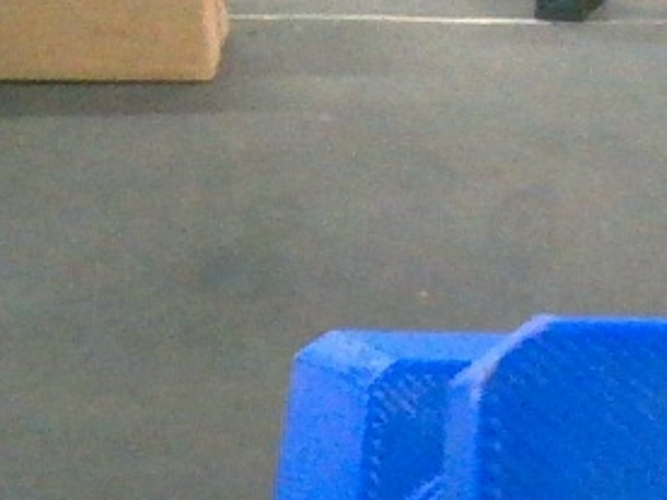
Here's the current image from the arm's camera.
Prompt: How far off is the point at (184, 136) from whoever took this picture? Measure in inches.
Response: ~37.3 inches

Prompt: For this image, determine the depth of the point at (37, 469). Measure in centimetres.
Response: ~47.5 centimetres

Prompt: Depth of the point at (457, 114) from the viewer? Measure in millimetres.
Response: ~1013 millimetres

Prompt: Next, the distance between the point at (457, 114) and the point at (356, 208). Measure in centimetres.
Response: ~27.9 centimetres

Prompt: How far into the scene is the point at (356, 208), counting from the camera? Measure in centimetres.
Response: ~77.9 centimetres

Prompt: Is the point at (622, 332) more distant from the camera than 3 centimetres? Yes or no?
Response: yes

